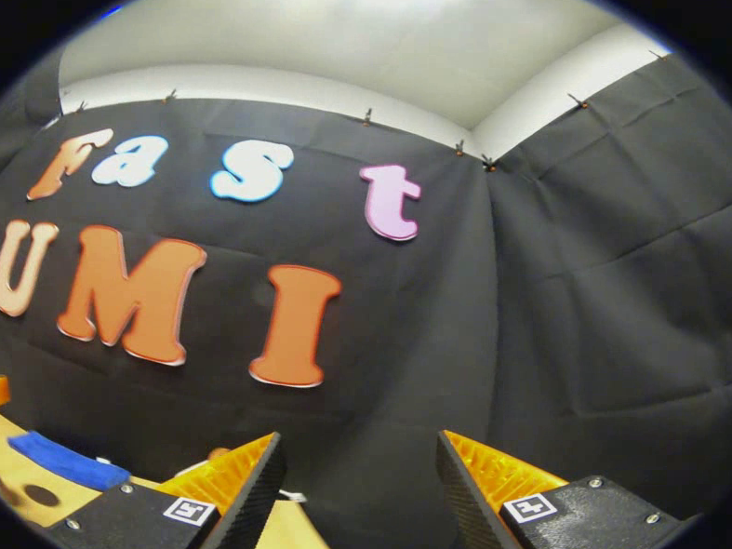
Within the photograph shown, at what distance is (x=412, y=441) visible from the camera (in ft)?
1.850

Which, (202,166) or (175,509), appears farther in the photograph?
(202,166)

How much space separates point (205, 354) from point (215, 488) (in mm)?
536

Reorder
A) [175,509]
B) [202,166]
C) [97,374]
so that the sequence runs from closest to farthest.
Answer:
[175,509]
[97,374]
[202,166]

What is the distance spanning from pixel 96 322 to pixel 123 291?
10.3cm

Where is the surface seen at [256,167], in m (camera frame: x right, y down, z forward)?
(-0.252, -0.303, 0.665)

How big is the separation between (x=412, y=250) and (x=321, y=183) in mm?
283

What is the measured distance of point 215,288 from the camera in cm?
56.9

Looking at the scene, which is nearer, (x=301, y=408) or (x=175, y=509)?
(x=175, y=509)

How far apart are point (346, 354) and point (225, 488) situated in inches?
22.10

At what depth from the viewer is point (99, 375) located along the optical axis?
42.9cm

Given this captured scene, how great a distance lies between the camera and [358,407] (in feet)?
1.977

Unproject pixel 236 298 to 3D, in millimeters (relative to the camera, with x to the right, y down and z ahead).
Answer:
(-259, 46, 579)

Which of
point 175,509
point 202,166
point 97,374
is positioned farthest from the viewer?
point 202,166

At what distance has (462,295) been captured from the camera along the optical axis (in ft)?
2.307

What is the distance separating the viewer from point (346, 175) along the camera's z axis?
0.736 meters

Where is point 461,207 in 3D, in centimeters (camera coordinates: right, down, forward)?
(26.3, -21.7, 80.8)

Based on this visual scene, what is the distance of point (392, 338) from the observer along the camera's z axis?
66.4 centimetres

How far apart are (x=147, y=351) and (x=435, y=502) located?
75.0cm

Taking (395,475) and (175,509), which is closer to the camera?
(175,509)

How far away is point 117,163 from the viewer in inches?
21.96

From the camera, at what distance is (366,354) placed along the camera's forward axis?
2.094 ft

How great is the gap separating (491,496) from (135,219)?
77.1 cm
